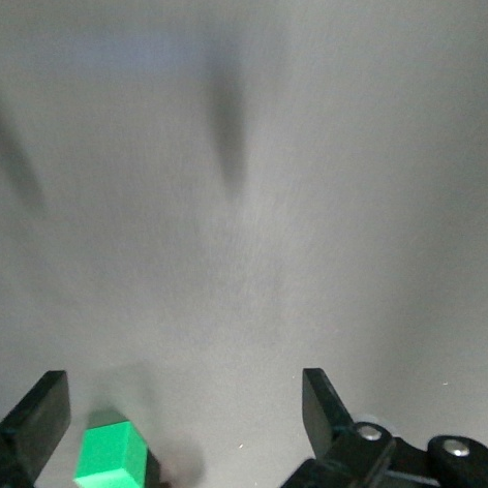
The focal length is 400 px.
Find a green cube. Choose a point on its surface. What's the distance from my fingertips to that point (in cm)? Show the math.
Where the fingertips would meet: at (186, 395), depth ≈ 16.4 cm
Green cube: at (113, 451), depth ≈ 26.1 cm
Ahead = object depth - fingertip depth = 26.1 - 16.4 = 9.7 cm
Right of the fingertips ≈ -5.4 cm
Down from the fingertips ≈ 7.3 cm
Total distance = √(ahead² + right² + down²) = √(9.7² + (-5.4)² + 7.3²) = 13.3 cm
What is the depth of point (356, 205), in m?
0.19
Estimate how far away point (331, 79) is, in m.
0.16
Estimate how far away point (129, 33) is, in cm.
14.4
